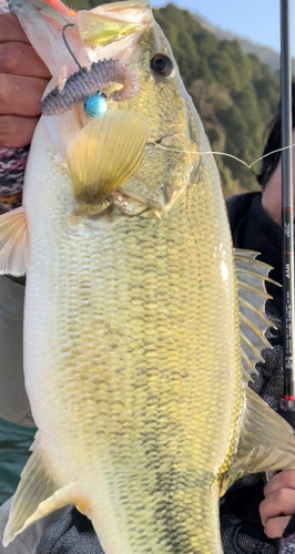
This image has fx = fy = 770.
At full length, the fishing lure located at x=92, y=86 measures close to 6.4 centimeters.
